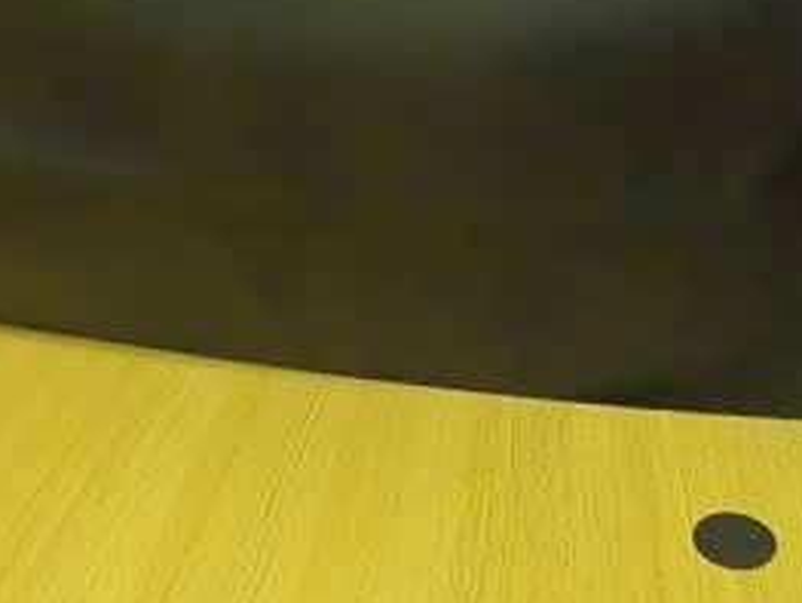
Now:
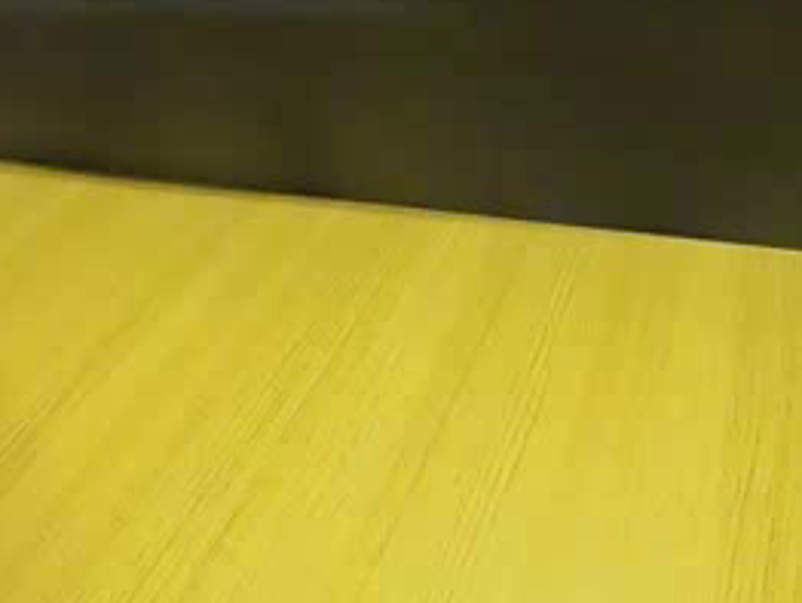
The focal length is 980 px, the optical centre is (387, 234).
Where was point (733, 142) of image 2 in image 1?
[461, 293]
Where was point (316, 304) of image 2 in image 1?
[56, 444]
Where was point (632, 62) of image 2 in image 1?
[363, 218]
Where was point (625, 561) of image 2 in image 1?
out of view
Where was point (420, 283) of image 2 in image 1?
[157, 424]
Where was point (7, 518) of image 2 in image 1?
out of view
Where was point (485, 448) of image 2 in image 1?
[215, 596]
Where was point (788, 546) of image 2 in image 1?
out of view
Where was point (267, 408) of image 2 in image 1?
[9, 553]
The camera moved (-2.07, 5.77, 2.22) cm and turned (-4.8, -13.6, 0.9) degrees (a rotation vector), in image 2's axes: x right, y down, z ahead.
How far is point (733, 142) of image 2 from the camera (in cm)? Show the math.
Same point in image 1: (461, 293)
Lens distortion: too large to triangulate
Depth by eye ≈ 61.1 cm
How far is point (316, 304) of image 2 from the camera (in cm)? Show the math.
Same point in image 1: (56, 444)
Lens distortion: too large to triangulate
Depth by eye ≈ 65.4 cm
